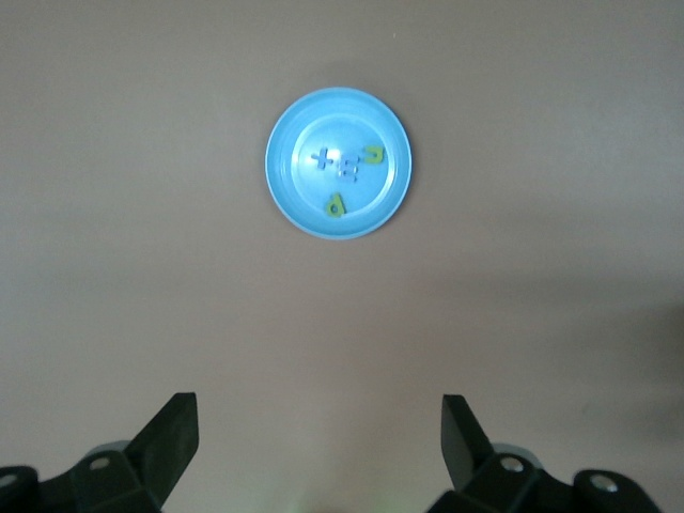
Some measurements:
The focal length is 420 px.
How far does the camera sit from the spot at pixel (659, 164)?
approximately 54.0 cm

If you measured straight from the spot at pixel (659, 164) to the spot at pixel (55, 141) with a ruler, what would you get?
approximately 85.7 cm

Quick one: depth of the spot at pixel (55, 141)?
approximately 61.9 cm

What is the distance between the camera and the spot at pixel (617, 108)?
approximately 53.1 cm

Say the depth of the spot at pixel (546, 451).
approximately 63.7 cm

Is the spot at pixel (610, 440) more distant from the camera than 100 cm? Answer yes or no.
no

